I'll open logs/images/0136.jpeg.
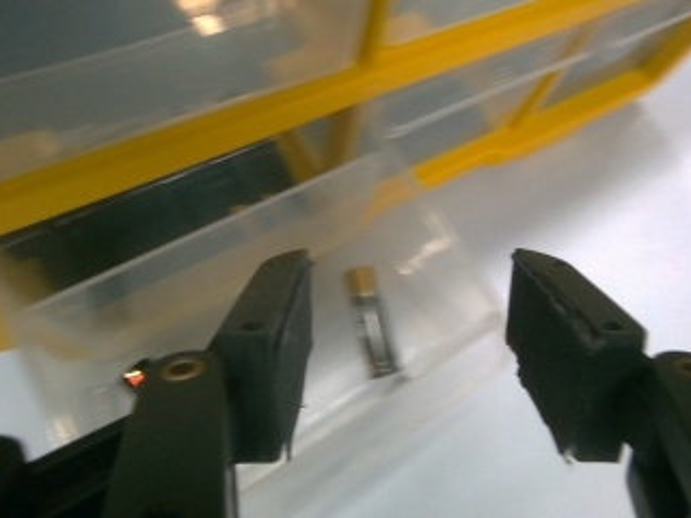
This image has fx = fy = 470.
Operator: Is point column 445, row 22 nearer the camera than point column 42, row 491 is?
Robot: no
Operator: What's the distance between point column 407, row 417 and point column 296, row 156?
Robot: 14.0cm
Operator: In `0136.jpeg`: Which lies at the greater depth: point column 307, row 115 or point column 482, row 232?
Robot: point column 482, row 232
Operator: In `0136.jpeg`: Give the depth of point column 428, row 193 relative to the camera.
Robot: 26.8cm
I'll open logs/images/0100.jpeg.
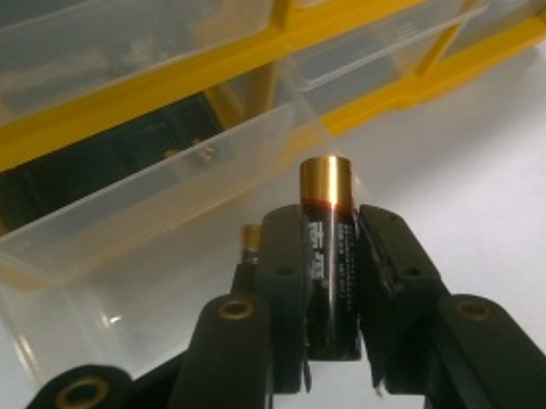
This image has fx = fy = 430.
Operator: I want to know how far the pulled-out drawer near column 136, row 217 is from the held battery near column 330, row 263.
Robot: 12.0cm
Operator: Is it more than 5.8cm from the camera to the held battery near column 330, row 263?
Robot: yes
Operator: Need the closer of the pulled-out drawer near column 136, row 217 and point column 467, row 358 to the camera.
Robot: point column 467, row 358
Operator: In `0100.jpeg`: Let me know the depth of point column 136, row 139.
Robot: 24.1cm
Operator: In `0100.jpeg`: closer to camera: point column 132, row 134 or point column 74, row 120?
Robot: point column 74, row 120
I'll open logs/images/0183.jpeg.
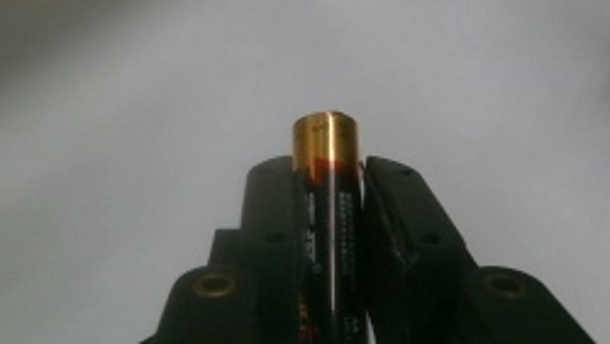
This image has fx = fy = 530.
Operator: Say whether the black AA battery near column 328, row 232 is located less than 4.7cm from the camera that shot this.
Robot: no
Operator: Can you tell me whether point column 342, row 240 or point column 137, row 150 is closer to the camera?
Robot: point column 342, row 240
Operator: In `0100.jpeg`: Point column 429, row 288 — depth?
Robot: 7.2cm
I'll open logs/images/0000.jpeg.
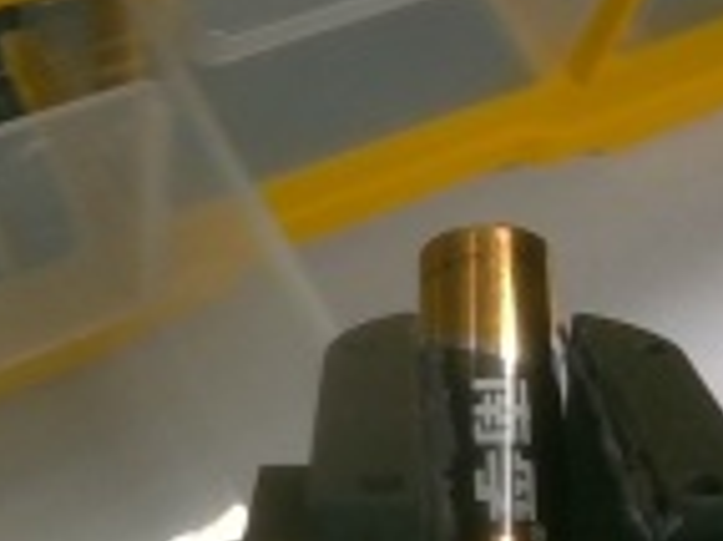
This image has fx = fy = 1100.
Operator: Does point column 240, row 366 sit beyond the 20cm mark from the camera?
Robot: yes
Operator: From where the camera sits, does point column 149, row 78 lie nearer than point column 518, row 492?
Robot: no
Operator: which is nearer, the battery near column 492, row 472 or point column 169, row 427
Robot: the battery near column 492, row 472
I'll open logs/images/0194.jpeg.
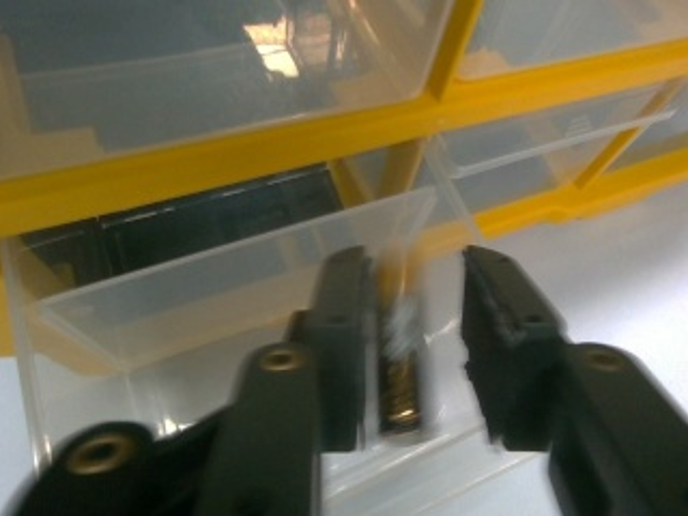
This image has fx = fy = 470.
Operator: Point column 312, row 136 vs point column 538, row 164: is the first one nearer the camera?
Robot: yes
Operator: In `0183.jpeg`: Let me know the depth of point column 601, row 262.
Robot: 24.8cm
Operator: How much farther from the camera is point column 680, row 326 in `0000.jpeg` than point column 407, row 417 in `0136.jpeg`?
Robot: 5.6cm
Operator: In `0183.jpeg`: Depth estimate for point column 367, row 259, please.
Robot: 8.6cm
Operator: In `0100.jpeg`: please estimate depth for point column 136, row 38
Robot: 12.5cm
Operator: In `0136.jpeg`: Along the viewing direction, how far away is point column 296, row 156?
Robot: 24.0cm
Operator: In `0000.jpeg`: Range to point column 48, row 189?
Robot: 17.1cm
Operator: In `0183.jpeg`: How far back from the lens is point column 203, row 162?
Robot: 19.8cm
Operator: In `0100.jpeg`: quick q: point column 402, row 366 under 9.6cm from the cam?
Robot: yes
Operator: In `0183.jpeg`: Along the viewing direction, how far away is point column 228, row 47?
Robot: 22.3cm
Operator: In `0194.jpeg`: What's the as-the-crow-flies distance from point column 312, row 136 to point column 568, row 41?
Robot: 8.8cm
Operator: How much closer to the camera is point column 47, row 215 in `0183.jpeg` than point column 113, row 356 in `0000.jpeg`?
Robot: 7.2cm
